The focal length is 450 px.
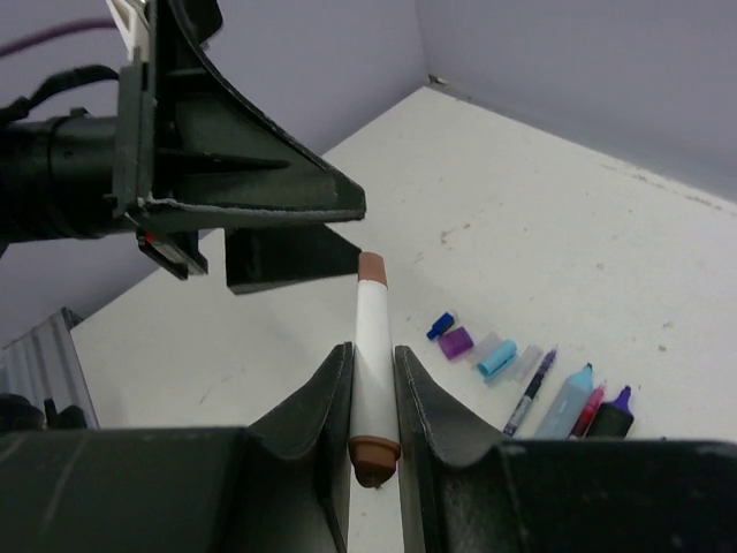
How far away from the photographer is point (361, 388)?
12.0 cm

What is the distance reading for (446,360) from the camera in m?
0.464

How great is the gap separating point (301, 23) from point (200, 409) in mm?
553

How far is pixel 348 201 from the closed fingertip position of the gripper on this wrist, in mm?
57

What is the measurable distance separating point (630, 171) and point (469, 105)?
28.5 centimetres

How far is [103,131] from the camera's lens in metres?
0.194

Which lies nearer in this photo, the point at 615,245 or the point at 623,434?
the point at 623,434

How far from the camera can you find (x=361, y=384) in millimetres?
122

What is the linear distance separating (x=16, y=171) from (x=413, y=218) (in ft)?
1.520

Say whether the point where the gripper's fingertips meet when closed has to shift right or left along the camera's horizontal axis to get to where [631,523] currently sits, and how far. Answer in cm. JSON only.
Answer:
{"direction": "right", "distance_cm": 1.9}

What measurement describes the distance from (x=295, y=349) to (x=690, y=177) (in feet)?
1.678

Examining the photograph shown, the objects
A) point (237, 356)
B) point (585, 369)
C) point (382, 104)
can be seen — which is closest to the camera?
point (585, 369)

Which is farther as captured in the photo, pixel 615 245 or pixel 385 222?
pixel 385 222

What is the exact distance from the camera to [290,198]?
0.566 feet

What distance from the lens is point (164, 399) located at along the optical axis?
524mm

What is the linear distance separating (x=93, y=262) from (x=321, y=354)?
0.399 m

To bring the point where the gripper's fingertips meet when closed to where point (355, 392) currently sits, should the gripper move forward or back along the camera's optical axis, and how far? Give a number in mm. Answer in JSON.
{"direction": "back", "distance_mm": 31}

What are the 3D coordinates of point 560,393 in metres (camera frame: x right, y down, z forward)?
(0.164, 0.099, 0.405)

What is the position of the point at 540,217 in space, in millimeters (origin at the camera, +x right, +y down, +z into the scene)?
(198, -81, 550)

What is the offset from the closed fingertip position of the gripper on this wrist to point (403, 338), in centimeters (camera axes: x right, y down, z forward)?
(3.0, 4.1, 34.4)

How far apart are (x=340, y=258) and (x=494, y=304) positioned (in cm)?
28.4

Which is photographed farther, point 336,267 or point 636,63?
point 636,63

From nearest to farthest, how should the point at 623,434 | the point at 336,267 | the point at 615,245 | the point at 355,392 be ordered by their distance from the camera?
the point at 355,392
the point at 336,267
the point at 623,434
the point at 615,245

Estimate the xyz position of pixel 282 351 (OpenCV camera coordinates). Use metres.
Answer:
(-0.110, 0.079, 0.524)

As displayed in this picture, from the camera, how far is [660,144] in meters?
0.557

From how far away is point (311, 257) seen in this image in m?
0.249

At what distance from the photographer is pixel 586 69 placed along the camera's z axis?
1.892 ft
